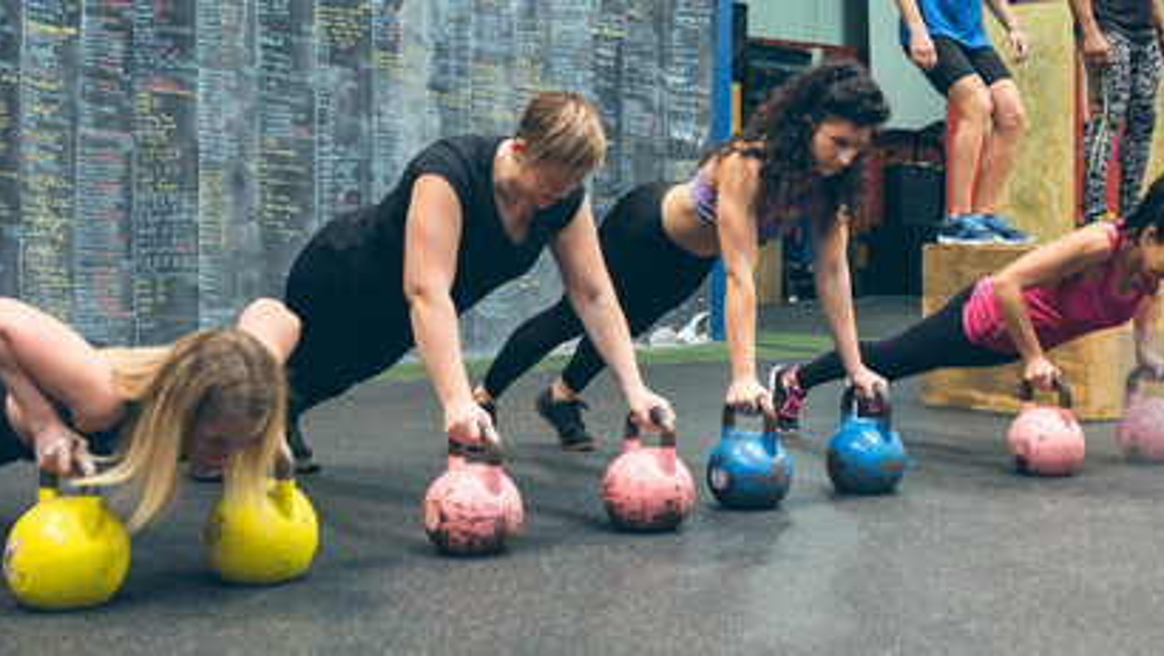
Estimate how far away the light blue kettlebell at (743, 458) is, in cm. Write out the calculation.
Endpoints: (729, 405), (729, 510)
Physical span ≈ 20.5 cm
Span in pixels = 510 - 405 = 105 px
Focal length ≈ 1510 px
Depth = focal length × physical span / span in pixels = 1510 × 20.5 / 105 = 294.8 cm
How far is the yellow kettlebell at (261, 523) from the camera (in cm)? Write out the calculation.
Endpoints: (280, 460), (280, 584)
Physical span ≈ 18.6 cm
Span in pixels = 584 - 460 = 124 px
Depth = focal length × physical span / span in pixels = 1510 × 18.6 / 124 = 226.5 cm
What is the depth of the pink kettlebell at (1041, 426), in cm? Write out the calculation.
Endpoints: (1054, 375), (1054, 477)
Physical span ≈ 22.9 cm
Span in pixels = 477 - 375 = 102 px
Depth = focal length × physical span / span in pixels = 1510 × 22.9 / 102 = 339.0 cm
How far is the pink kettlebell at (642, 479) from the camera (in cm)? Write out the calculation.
Endpoints: (651, 410), (650, 533)
Physical span ≈ 21.8 cm
Span in pixels = √((651 - 650)² + (533 - 410)²) = 123 px
Depth = focal length × physical span / span in pixels = 1510 × 21.8 / 123 = 267.6 cm
